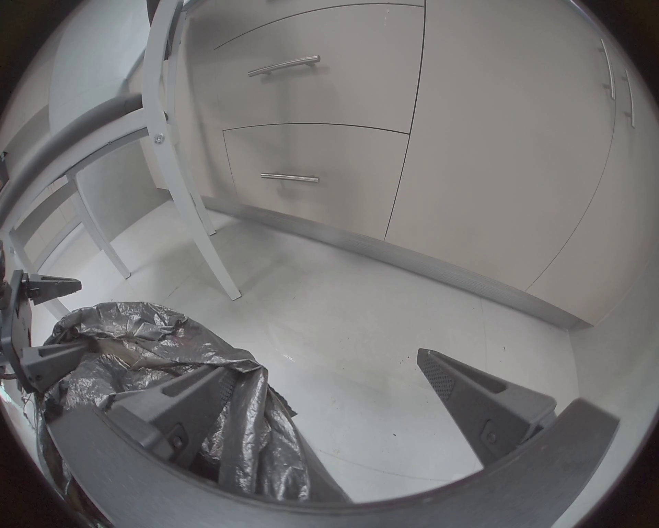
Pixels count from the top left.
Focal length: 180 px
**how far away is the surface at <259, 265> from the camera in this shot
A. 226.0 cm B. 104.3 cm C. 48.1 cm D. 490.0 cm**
C. 48.1 cm

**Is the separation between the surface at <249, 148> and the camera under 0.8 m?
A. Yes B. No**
A. Yes

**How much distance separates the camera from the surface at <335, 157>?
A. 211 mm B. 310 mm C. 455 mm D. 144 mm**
B. 310 mm

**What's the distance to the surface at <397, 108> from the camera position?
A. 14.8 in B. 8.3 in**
B. 8.3 in

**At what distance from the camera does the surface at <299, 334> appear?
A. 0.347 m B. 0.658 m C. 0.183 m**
A. 0.347 m

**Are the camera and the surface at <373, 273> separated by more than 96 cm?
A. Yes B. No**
B. No

